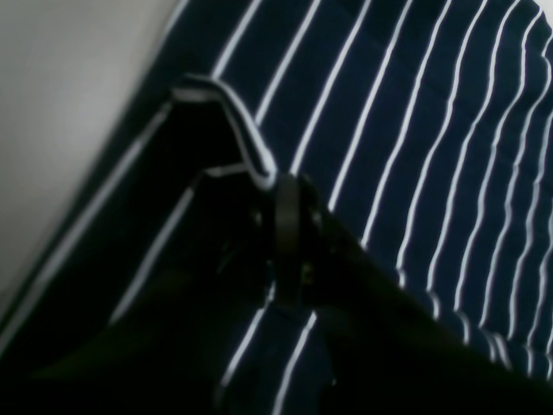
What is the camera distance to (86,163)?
0.114m

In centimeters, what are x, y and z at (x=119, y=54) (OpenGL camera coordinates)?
(-6.1, 5.9, -12.2)

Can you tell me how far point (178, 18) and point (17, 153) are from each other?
80 mm

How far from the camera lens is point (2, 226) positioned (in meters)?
0.104

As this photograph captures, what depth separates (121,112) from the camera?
0.119 meters

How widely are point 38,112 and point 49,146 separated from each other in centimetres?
1.3

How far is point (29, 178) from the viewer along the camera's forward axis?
4.25 inches

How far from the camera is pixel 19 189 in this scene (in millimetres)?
107

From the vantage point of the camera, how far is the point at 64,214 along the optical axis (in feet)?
0.360

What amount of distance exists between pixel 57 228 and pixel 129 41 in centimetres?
7.6

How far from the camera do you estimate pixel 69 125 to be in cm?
11.4

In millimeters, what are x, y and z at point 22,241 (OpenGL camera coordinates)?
(-86, -12, -105)

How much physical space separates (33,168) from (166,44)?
0.068 metres

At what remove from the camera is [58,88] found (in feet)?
0.374

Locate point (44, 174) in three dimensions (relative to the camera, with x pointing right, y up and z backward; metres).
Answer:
(-0.081, 0.012, -0.110)

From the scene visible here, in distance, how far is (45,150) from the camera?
0.362 feet
